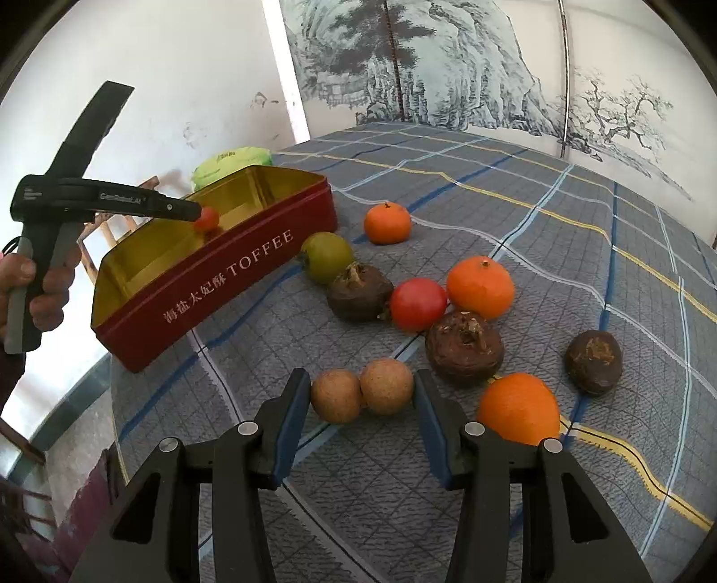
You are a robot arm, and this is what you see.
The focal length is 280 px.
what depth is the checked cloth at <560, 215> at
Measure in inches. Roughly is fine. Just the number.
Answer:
9
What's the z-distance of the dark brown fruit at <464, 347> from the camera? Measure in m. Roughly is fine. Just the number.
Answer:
0.12
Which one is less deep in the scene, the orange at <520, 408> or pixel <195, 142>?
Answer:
orange at <520, 408>
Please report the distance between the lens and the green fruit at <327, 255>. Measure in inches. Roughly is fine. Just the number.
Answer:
7
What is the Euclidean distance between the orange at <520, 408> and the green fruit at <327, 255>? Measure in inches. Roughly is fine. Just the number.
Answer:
6
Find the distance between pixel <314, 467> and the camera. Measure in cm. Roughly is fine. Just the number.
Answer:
11
